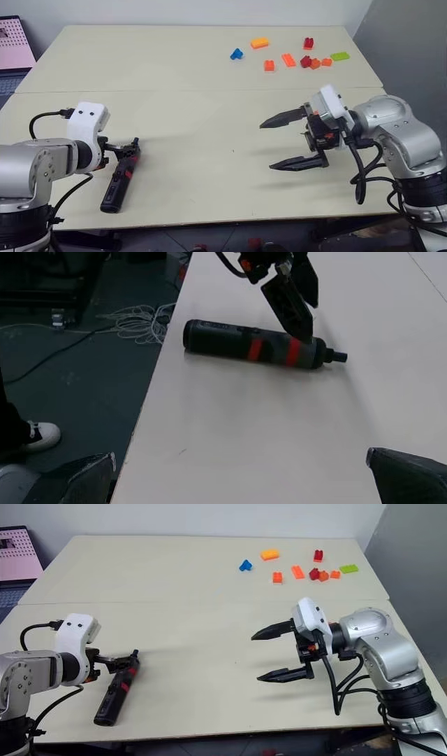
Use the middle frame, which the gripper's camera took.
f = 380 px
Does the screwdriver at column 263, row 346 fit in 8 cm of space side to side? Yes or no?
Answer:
yes
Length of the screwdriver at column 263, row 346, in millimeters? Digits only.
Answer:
174
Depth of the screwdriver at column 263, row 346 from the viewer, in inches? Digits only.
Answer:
15.5
